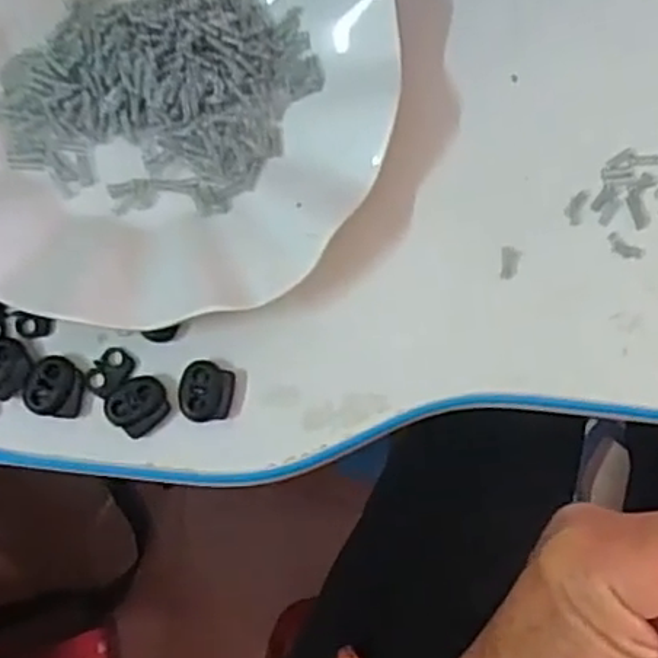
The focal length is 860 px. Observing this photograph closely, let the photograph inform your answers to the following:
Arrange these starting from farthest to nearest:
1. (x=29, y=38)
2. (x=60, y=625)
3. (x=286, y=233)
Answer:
(x=60, y=625), (x=29, y=38), (x=286, y=233)

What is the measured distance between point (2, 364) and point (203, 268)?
0.08 m

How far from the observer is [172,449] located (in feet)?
1.01

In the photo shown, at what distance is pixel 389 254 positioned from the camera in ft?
1.05

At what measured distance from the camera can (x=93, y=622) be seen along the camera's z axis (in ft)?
2.94

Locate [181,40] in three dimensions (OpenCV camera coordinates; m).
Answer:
(-0.051, -0.100, 0.326)

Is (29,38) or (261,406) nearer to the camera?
(261,406)

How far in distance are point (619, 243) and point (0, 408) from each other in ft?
0.76

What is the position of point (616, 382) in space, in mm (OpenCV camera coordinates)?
(106, 20, 307)

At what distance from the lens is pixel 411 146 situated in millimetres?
329

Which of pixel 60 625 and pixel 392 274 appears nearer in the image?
pixel 392 274

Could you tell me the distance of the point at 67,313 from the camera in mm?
299

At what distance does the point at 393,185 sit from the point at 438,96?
0.04 meters

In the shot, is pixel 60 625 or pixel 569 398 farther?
pixel 60 625

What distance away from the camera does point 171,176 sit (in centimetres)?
32.7

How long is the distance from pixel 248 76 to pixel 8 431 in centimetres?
15.3

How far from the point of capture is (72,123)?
33.0cm

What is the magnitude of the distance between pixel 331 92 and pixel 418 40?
42 mm

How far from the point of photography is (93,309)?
300 millimetres

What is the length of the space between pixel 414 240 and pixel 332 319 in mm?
42

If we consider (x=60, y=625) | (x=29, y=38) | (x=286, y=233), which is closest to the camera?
(x=286, y=233)

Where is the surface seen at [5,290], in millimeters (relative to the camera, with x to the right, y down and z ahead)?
(-107, -11, 303)

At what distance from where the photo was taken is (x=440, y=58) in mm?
337
